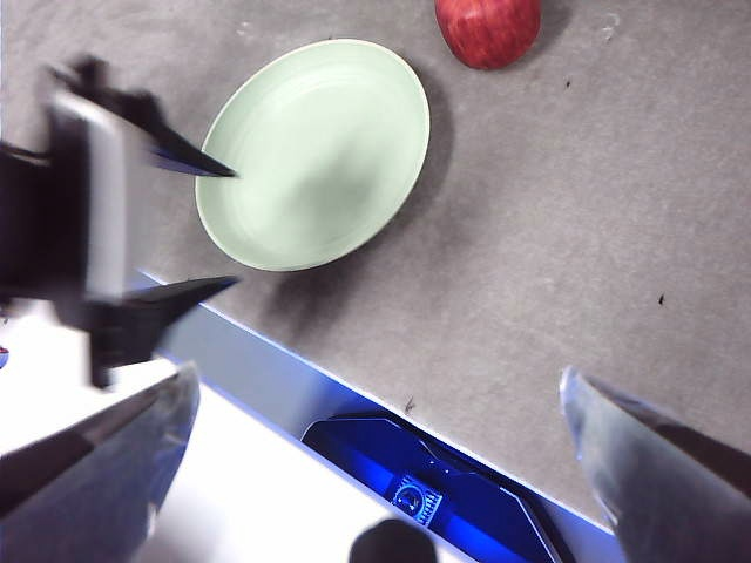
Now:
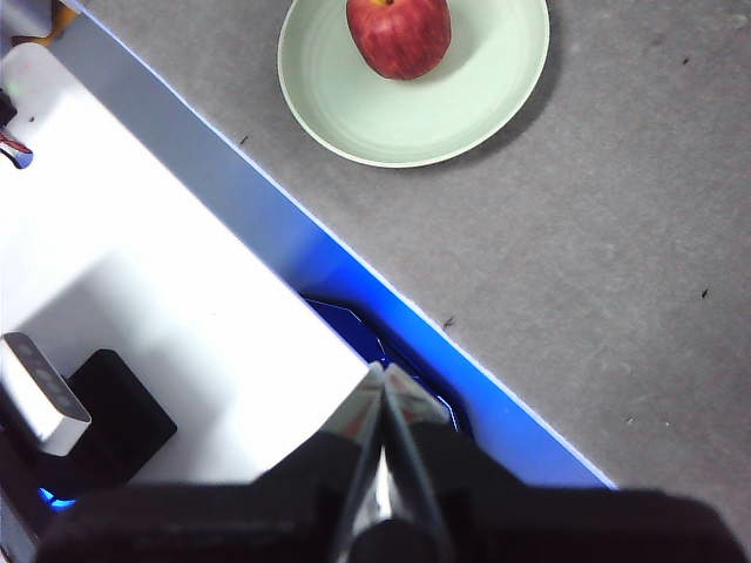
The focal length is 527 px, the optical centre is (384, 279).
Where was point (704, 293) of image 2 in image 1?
[661, 299]
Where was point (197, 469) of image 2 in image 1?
out of view
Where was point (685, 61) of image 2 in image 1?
[568, 84]
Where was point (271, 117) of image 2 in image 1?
[206, 254]
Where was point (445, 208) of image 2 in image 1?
[379, 290]
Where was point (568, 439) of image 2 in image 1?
[566, 503]
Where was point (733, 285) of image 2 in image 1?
[689, 282]
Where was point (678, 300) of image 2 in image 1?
[636, 315]
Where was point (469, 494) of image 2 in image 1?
on the gripper
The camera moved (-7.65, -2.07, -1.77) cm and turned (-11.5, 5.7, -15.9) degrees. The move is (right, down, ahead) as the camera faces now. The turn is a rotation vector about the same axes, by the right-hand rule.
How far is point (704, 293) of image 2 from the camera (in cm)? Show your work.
Same point in image 1: (661, 299)
Lens distortion: small
Corrected for the turn = (661, 299) rotated by (11.5, -5.7, 15.9) degrees = (597, 260)
Parallax in x = 597 − 704 = -107 px
Pixels from centre = 597 − 384 = 213 px
Depth = (focal length × move right − pixels from centre × move ahead) ÷ parallax = (527 × (-7.65) − 213 × (-1.77)) ÷ (-107) = (-4031.55 − (-377.01)) ÷ (-107) = -3654.54 ÷ (-107) = 34.2 cm
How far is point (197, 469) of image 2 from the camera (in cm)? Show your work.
Same point in image 1: out of view, so can't triangulate
Estimated depth ≈ 37.4 cm
